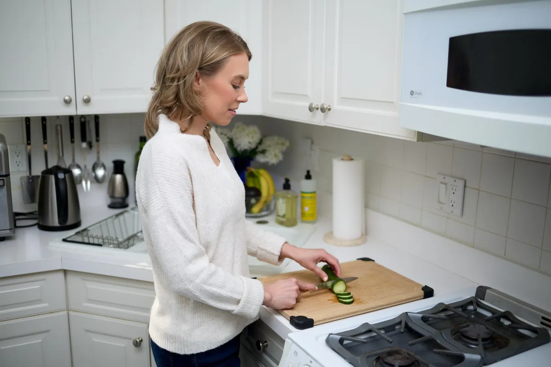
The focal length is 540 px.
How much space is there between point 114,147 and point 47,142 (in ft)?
0.93

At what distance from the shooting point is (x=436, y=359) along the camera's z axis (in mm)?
1182

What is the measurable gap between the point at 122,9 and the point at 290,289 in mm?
1300

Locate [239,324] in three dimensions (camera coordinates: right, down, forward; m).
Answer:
(-0.09, 0.36, 1.39)

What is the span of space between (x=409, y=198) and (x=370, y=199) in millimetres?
224

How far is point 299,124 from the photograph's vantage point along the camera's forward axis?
2479mm

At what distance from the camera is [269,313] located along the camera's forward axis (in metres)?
1.39

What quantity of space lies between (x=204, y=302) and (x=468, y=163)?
35.2 inches

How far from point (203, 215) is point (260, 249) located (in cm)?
34

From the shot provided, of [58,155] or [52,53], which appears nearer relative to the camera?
[52,53]

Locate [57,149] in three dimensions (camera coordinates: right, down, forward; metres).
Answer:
(-0.95, -0.15, 2.36)

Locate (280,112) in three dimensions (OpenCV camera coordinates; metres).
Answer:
(0.02, -0.27, 2.04)

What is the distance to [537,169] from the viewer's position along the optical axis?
1413 mm

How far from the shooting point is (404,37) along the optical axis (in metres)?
1.28

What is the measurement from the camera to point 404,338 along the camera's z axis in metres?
1.27

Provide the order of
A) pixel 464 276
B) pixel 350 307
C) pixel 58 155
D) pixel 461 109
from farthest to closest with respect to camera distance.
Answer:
1. pixel 58 155
2. pixel 464 276
3. pixel 350 307
4. pixel 461 109

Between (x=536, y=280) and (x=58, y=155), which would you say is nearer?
(x=536, y=280)

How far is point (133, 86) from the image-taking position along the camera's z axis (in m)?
2.10

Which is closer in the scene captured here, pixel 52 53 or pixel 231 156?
pixel 52 53

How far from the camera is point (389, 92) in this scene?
1.48m

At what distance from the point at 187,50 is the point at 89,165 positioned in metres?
1.39

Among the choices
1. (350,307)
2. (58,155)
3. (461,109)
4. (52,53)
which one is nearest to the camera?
(461,109)

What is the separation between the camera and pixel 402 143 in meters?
1.88
